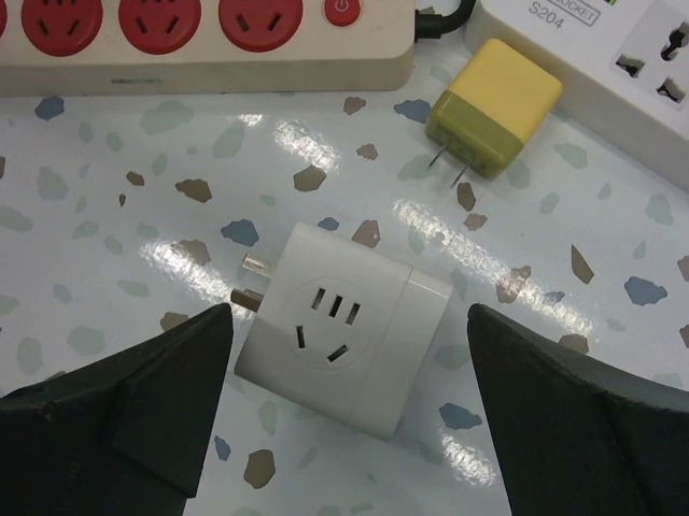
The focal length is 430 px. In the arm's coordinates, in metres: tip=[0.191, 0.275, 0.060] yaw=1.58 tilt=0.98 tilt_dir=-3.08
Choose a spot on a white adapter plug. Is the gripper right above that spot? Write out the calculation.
White adapter plug: pixel (339, 328)
Where the gripper would land: (349, 315)
Error right in the image ≈ -0.003 m
Error up in the image ≈ -0.004 m
Image right, in the arm's axes = (cos(yaw), sin(yaw)) = (cos(1.58), sin(1.58)) = (-0.009, 1.000)
Image up, in the arm's axes = (-sin(yaw), cos(yaw)) = (-1.000, -0.009)
Move = error right × image right + error up × image up = -0.003 × (-0.009, 1.000) + (-0.004) × (-1.000, -0.009) = (0.004, -0.003) m
New position = tip + move = (0.191, 0.275) + (0.004, -0.003) = (0.195, 0.272) m
Length of the move = √(0.004² + (-0.003)²) = 0.005 m
Lined up (within 0.02 m)? 0.005 < 0.02, so yes
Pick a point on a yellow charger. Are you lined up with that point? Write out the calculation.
Yellow charger: pixel (493, 108)
Where the gripper would land: (349, 315)
Error right in the image ≈ 0.058 m
Error up in the image ≈ 0.085 m
Image right, in the arm's axes = (cos(yaw), sin(yaw)) = (cos(1.58), sin(1.58)) = (-0.009, 1.000)
Image up, in the arm's axes = (-sin(yaw), cos(yaw)) = (-1.000, -0.009)
Move = error right × image right + error up × image up = 0.058 × (-0.009, 1.000) + 0.085 × (-1.000, -0.009) = (-0.086, 0.057) m
New position = tip + move = (0.191, 0.275) + (-0.086, 0.057) = (0.105, 0.332) m
Length of the move = √((-0.086)² + 0.057²) = 0.103 m
Lined up (within 0.02 m)? 0.103 ≥ 0.02, so no
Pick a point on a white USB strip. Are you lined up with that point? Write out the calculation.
White USB strip: pixel (603, 48)
Where the gripper would land: (349, 315)
Error right in the image ≈ 0.101 m
Error up in the image ≈ 0.107 m
Image right, in the arm's axes = (cos(yaw), sin(yaw)) = (cos(1.58), sin(1.58)) = (-0.009, 1.000)
Image up, in the arm's axes = (-sin(yaw), cos(yaw)) = (-1.000, -0.009)
Move = error right × image right + error up × image up = 0.101 × (-0.009, 1.000) + 0.107 × (-1.000, -0.009) = (-0.108, 0.100) m
New position = tip + move = (0.191, 0.275) + (-0.108, 0.100) = (0.083, 0.375) m
Length of the move = √((-0.108)² + 0.100²) = 0.147 m
Lined up (within 0.02 m)? 0.147 ≥ 0.02, so no
